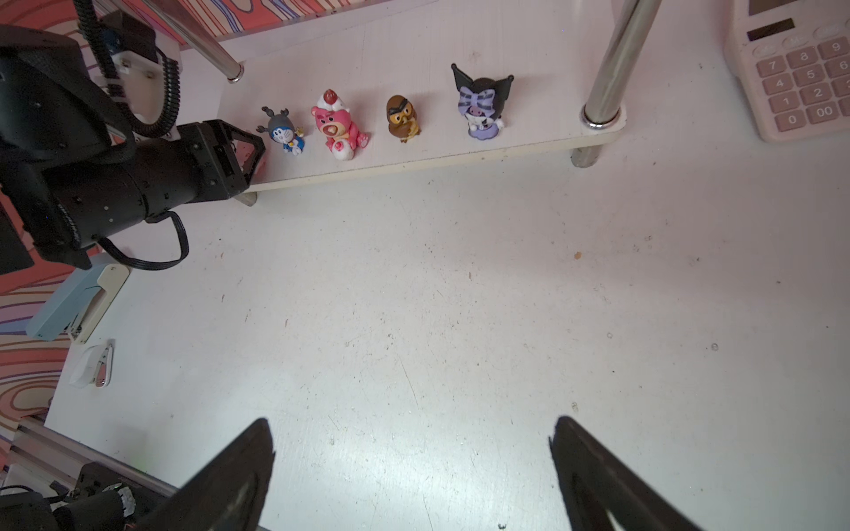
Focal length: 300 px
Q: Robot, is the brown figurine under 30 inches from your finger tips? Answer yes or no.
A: Yes.
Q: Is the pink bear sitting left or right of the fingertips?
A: Left.
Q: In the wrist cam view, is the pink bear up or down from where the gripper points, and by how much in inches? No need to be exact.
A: 3 inches up.
